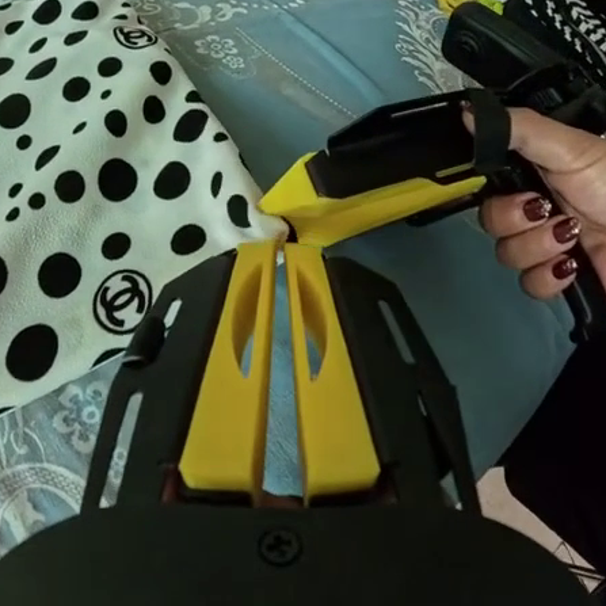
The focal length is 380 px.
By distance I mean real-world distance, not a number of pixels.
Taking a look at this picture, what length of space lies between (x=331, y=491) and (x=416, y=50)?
0.592 metres

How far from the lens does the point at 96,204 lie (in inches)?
9.85

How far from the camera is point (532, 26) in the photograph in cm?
46.3

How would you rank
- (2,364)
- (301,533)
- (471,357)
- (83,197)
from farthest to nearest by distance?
(471,357), (83,197), (2,364), (301,533)

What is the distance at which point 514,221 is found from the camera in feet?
0.549

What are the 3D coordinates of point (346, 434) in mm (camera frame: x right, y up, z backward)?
(9, -26, -73)

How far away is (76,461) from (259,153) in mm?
295

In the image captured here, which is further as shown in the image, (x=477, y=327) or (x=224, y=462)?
(x=477, y=327)

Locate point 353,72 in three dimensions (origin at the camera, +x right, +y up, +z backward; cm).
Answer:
(6.5, 28.1, -41.5)

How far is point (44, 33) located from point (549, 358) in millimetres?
622

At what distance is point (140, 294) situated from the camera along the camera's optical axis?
247 millimetres

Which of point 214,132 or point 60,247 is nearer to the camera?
point 60,247

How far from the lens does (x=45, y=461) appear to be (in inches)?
8.28

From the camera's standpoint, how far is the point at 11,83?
0.793 feet

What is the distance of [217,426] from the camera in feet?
0.238

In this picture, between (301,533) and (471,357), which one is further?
(471,357)

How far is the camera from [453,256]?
35.4 cm

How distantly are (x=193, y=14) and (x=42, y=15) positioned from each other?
0.617 feet

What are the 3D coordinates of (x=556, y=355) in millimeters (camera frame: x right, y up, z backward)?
(269, -61, -357)

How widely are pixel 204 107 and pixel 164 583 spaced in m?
0.340

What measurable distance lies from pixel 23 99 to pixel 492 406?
49.2cm

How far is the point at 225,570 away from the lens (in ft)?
0.157

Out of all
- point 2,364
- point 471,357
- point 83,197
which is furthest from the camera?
point 471,357
